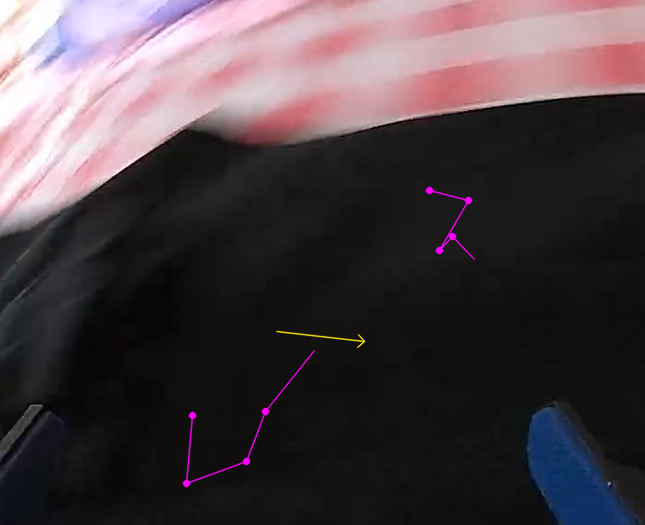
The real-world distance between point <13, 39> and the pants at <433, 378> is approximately 190.3 centimetres.
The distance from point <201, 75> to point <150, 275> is 32.0 centimetres.
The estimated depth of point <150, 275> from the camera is 30.7 centimetres.
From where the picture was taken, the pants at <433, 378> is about 21.2 centimetres away.
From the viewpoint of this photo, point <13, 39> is 158.2 centimetres away.
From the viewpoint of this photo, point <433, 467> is 19.0 centimetres away.
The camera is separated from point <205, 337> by 26.9 centimetres.
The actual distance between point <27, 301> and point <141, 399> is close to 13.5 centimetres.
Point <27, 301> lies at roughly 33.5 centimetres from the camera.
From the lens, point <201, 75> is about 55.5 centimetres away.
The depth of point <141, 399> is 26.0 centimetres.
